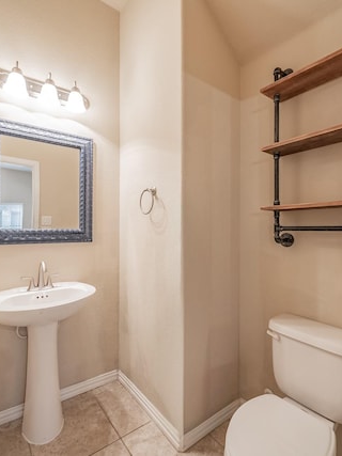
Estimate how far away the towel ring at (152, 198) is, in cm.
162.5
